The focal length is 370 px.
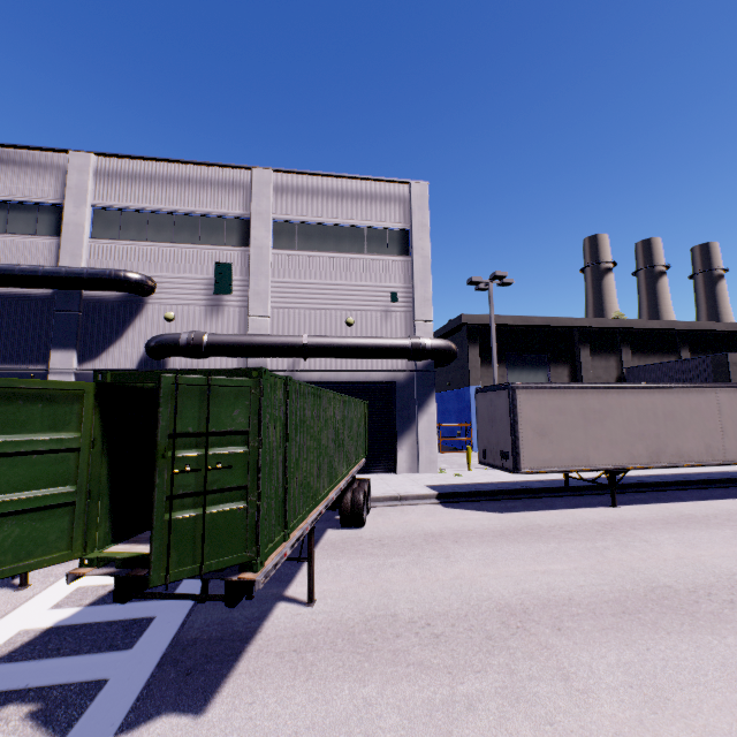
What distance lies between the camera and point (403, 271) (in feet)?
62.0

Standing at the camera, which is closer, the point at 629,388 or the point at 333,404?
the point at 333,404

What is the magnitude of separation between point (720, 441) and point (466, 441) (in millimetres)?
17728

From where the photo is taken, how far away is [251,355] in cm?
1592

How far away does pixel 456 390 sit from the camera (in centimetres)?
3291

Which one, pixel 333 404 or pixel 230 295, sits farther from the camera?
pixel 230 295

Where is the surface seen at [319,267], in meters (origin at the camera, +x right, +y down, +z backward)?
(-2.42, -4.97, -18.19)

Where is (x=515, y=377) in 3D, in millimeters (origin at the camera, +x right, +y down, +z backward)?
(12177, 716, -30562)

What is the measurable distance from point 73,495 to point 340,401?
585 cm

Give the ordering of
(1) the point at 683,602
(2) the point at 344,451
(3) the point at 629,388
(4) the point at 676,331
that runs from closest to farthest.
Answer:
(1) the point at 683,602, (2) the point at 344,451, (3) the point at 629,388, (4) the point at 676,331

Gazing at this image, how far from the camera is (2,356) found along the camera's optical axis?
50.8 ft

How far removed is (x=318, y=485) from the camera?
262 inches

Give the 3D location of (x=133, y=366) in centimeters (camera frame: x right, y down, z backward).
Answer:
(-1039, -8, -1627)

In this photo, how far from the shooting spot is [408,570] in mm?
7383

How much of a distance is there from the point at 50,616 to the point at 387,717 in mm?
5643

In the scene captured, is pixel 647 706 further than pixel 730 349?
No

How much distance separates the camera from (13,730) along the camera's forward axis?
3723mm

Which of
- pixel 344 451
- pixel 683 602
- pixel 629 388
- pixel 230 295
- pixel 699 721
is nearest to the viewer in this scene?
pixel 699 721

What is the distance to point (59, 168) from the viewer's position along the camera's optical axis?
16.8 meters

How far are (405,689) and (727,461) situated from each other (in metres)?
14.5

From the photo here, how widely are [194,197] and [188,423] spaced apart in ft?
58.3

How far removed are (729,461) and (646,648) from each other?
11642mm

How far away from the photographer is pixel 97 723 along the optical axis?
12.4 feet
